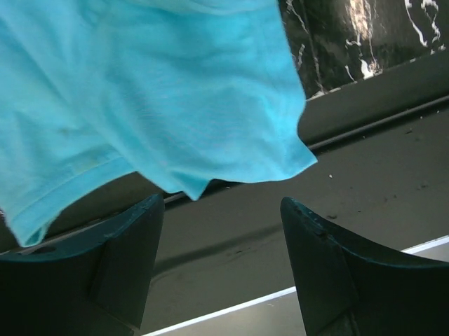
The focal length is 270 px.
Input: Suppose someone mistakenly exchanged the positions of the dark rail near (365, 140) and the hem near (104, 173). Would the dark rail near (365, 140) end up on the right or left of the hem near (104, 173) from this camera's view?
Output: left
Input: To grab the dark rail near (365, 140) from the side while staying clear of the hem near (104, 173), approach from its left or right side, camera's view?
Output: right
